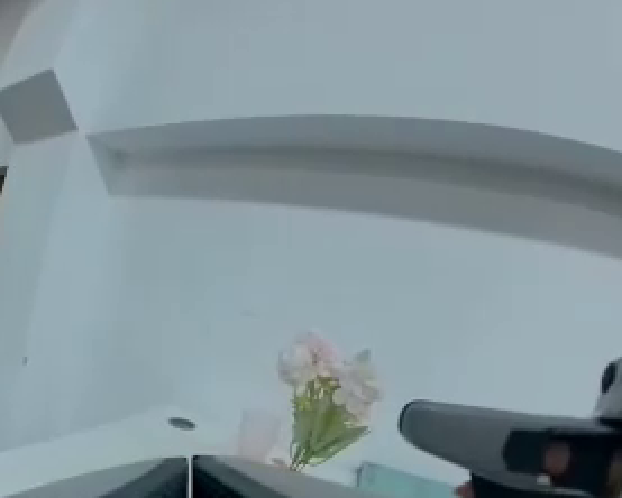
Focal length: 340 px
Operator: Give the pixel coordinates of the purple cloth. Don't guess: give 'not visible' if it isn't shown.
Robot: not visible
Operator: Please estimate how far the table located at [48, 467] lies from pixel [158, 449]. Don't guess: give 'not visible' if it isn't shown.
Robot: approx. 22.3 cm
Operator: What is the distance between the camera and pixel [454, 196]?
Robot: approx. 79.8 cm
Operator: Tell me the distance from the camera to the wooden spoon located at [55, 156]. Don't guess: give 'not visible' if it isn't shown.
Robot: not visible
